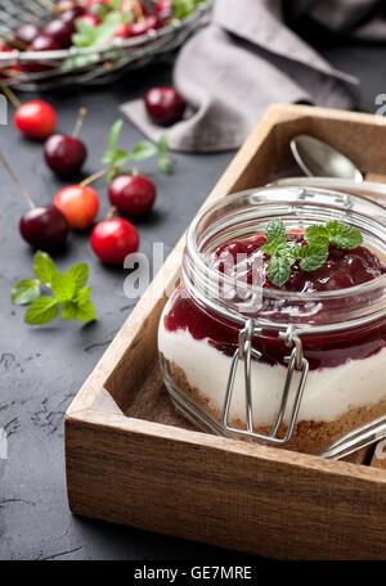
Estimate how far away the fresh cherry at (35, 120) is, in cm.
78.6
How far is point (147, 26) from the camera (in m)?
0.827
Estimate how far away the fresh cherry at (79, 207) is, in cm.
69.9
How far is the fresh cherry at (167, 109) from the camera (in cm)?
79.9
